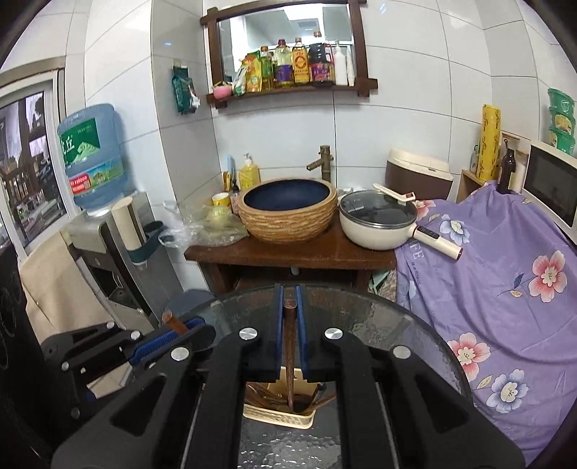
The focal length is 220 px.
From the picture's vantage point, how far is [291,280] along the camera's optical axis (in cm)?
106.2

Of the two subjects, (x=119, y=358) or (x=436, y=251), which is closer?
(x=119, y=358)

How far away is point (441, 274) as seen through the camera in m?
0.59

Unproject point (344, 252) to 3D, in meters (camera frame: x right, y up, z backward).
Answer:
(0.192, -0.067, -0.739)

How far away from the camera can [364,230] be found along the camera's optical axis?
0.67 metres

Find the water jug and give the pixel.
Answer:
(92, 155)

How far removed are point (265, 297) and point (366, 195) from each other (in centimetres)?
52.8

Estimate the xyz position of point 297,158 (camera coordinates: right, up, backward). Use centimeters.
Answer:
(4.8, 36.1, -103.4)

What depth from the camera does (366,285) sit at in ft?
2.57

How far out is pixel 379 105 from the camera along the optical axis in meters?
0.83

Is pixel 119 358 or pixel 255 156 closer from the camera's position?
pixel 119 358

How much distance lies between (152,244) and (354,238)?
2.422ft

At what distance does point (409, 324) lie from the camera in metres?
0.46

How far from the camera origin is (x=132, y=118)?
61.8cm

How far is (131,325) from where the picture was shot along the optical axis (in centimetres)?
87.0

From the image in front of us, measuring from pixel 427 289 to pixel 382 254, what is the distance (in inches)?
7.98

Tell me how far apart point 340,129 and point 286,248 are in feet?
1.97

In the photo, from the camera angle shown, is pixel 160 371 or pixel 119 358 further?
pixel 119 358
